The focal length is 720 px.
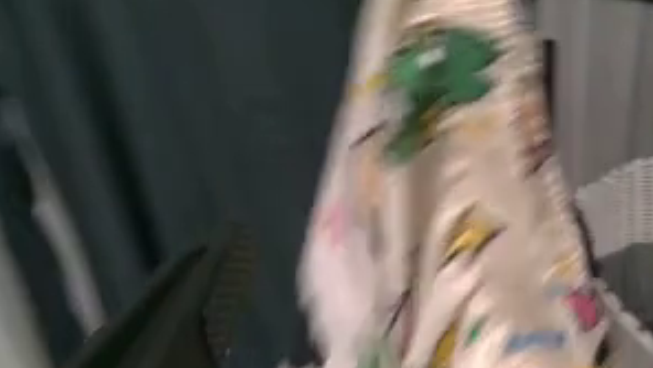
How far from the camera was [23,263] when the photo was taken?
2.283 feet

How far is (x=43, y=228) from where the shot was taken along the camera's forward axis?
2.279 ft

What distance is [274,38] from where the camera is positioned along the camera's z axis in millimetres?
503

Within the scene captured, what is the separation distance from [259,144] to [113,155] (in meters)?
0.13

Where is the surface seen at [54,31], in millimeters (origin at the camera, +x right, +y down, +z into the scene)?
(-192, -108, 580)

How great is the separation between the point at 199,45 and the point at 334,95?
10.0cm

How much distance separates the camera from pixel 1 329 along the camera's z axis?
4.045ft

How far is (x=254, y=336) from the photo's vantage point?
2.168 ft

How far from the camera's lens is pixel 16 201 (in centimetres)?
67.7

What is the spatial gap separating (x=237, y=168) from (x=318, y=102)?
0.10 metres

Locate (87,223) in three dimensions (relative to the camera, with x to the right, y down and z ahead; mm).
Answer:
(-194, 35, 647)

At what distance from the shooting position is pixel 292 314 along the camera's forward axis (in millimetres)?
628

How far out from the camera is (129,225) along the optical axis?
635 mm

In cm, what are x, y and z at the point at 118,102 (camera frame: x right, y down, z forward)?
(-15.2, -6.0, 58.8)

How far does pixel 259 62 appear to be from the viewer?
0.52 m
